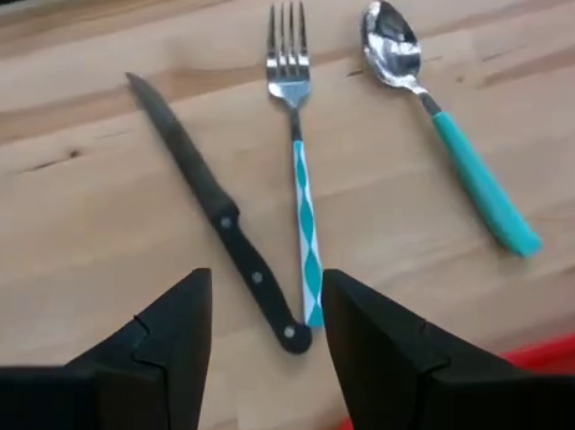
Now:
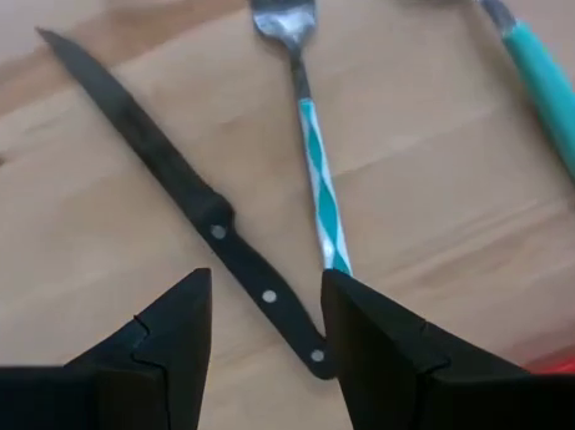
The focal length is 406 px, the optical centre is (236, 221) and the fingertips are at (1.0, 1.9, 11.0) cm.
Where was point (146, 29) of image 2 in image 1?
[195, 83]
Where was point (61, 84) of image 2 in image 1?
[133, 108]
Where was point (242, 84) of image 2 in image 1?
[255, 125]
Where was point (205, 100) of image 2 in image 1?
[229, 132]
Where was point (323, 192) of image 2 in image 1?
[305, 207]
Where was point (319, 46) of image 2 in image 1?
[311, 109]
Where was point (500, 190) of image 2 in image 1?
[432, 224]
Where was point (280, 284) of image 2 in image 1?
[265, 270]
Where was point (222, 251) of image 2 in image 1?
[226, 238]
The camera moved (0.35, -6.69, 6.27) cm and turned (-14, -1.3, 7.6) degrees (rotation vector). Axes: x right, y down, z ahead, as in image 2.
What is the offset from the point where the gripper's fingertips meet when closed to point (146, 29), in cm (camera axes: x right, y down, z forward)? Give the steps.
Same point in image 1: (195, 83)
Lens distortion: small
With the camera's turn undone = (195, 83) rotated by (14, 1.3, -7.6) degrees = (173, -32)
Shift in y = -32 - 29 = -61 px
Pixels from centre = -32 - 221 = -253 px
Depth = (focal length · move down - pixels from centre · move ahead) / shift = (406 · (-6.69) - (-253) · 6.27) / (-61) = (-2716.14 - (-1586.31)) / (-61) = -1129.83 / (-61) = 18.5 cm
Right of the camera = (x - centre x) · depth / focal length = (146 - 236) · 18.5 / 406 = -4.1 cm
Down from the camera = (y - centre y) · depth / focal length = (29 - 221) · 18.5 / 406 = -8.7 cm
From the fingertips = (right, down, depth) - fingertips = (-4.1, -8.7, 18.5) - (1.0, 1.9, 11.0) = (-5.1, -10.6, 7.5) cm
Between the fingers? no
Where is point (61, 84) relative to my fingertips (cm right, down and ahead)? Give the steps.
Same point in image 1: (133, 108)
Lens distortion: small
With the camera's turn undone = (133, 108) rotated by (14, 1.3, -7.6) degrees = (110, 9)
Shift in y = 9 - 84 = -75 px
Pixels from centre = 9 - 221 = -212 px
Depth = (focal length · move down - pixels from centre · move ahead) / shift = (406 · (-6.69) - (-212) · 6.27) / (-75) = (-2716.14 - (-1329.24)) / (-75) = -1386.9 / (-75) = 18.5 cm
Right of the camera = (x - centre x) · depth / focal length = (61 - 236) · 18.5 / 406 = -8.0 cm
Down from the camera = (y - centre y) · depth / focal length = (84 - 221) · 18.5 / 406 = -6.2 cm
From the fingertips = (right, down, depth) - fingertips = (-8.0, -6.2, 18.5) - (1.0, 1.9, 11.0) = (-9.0, -8.1, 7.5) cm
Between the fingers? no
